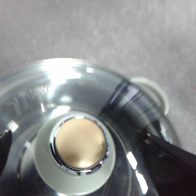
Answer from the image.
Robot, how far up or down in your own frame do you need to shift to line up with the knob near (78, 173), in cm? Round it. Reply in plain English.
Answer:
Looks like 3 cm down.
